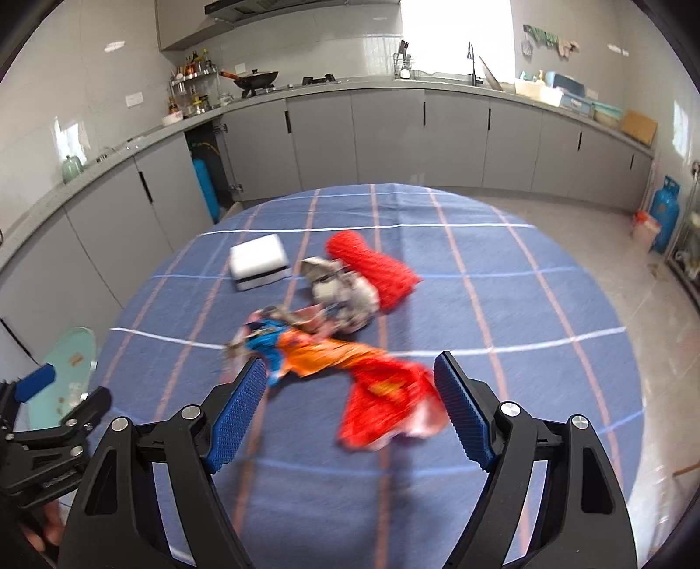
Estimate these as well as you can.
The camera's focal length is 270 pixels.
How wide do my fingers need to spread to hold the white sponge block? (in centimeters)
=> 6.3
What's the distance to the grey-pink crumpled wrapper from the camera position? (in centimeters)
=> 21.3
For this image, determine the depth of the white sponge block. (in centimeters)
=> 26.9
